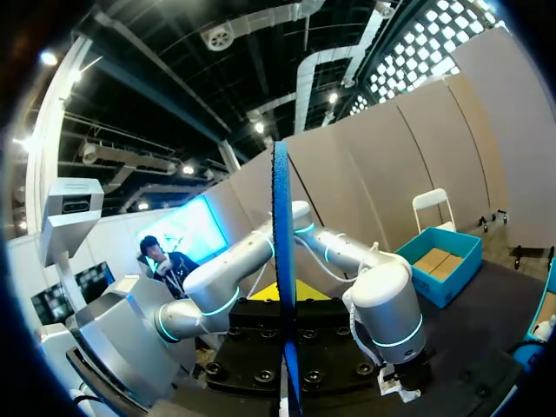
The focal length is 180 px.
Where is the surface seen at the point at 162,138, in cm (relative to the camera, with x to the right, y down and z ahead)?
(-363.8, -214.1, 397.4)

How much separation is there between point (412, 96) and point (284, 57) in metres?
3.586

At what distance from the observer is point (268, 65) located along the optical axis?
3.486 metres

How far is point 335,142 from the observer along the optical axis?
181.9 centimetres

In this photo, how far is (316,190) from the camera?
1758mm

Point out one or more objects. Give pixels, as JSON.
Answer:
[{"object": "insole", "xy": [281, 251]}]

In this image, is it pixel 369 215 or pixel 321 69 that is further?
pixel 321 69

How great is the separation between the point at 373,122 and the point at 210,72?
379.0 cm

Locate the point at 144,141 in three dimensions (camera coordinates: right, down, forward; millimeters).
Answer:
(-3934, -1954, 3485)

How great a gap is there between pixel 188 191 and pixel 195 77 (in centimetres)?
415.1

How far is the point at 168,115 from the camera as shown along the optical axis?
3.390 metres

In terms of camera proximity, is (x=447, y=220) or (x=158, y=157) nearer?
(x=447, y=220)

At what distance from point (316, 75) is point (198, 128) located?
12.451 feet

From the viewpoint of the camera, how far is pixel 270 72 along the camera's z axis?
377.7 cm

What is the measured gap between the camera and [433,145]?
4.864 feet

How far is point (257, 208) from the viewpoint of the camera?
6.570 ft

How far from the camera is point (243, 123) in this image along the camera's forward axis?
5476mm

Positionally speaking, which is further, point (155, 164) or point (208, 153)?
point (208, 153)
